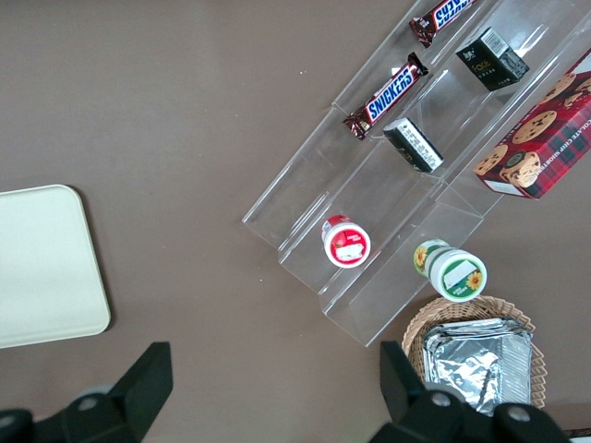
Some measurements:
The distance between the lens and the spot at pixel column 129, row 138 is 0.581 m.
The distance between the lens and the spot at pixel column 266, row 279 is 0.629 m.
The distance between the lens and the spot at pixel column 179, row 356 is 0.649 m.
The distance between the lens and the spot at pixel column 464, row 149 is 0.555 m.
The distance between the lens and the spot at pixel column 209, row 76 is 0.566 m.
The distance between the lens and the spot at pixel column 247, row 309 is 0.637 m.
